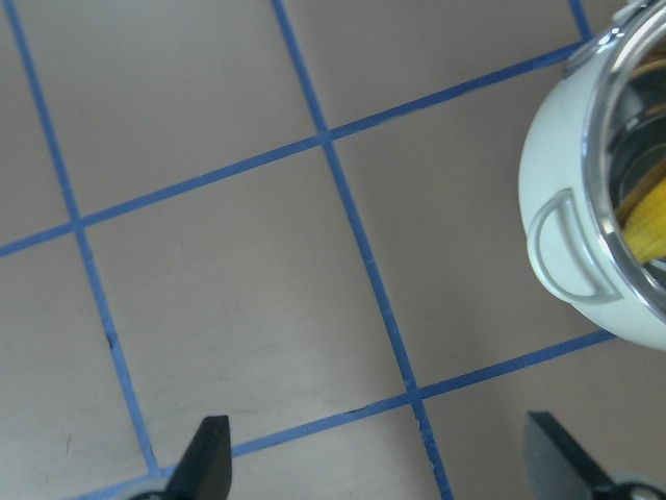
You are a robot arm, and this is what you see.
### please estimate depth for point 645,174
34 cm

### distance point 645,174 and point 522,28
17 cm

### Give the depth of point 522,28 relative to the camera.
41 cm

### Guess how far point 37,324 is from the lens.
42 cm

